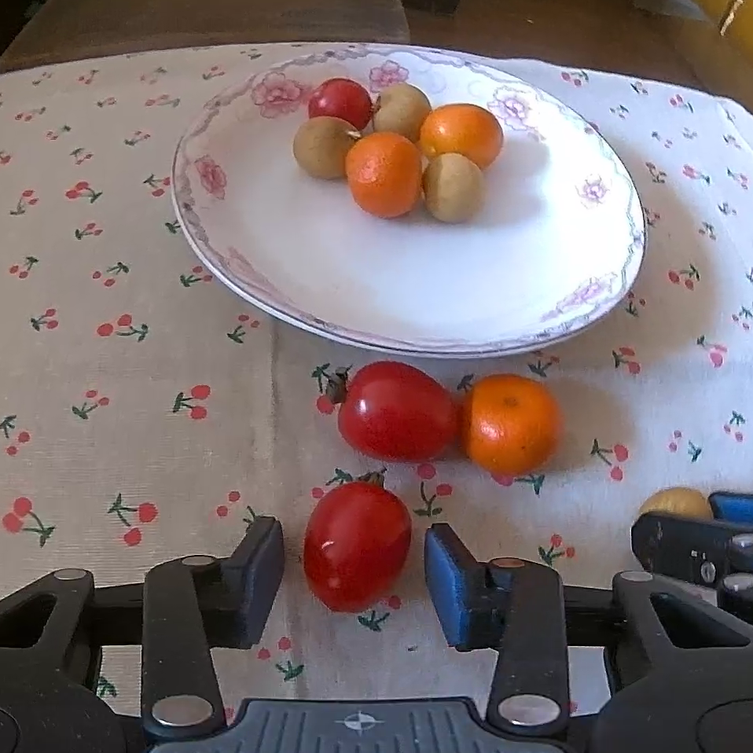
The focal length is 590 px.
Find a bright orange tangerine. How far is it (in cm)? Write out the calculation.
Pixel: (512, 424)
Opposite edges: (509, 477), (514, 375)
Size in pixels = sqrt((514 - 509)**2 + (477 - 375)**2) = 102 px
Physical size ~ 3.2 cm
Distance from the camera = focal length * physical size / size in pixels = 590 * 3.2 / 102 = 18.5 cm
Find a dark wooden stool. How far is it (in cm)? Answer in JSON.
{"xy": [212, 11], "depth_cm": 32.5}
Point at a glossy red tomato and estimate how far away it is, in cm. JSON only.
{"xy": [358, 548], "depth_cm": 15.1}
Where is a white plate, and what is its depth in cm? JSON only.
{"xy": [440, 294], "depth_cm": 21.6}
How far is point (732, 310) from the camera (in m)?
0.23
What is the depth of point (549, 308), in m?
0.20
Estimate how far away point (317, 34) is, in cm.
31.5
